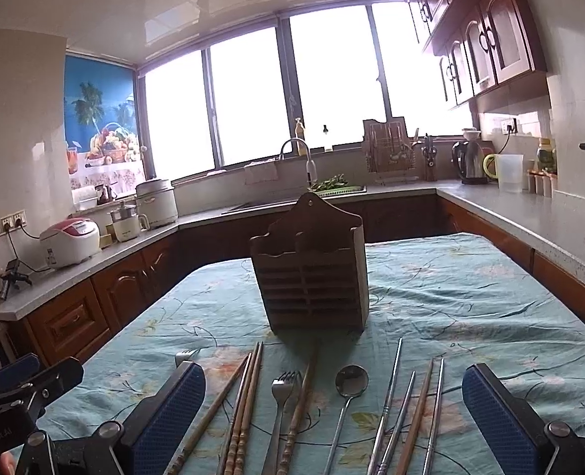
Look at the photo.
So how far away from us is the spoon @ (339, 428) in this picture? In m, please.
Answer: Approximately 0.229 meters.
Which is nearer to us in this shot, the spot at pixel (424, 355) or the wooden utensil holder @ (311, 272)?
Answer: The spot at pixel (424, 355).
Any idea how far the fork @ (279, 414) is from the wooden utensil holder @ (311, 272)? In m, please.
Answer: Approximately 0.184 meters.
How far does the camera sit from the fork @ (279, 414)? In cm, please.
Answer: Approximately 25.9 centimeters.
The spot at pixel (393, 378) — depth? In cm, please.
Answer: Approximately 27.7 centimeters.
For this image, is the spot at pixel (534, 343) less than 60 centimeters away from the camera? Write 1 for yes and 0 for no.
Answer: 1
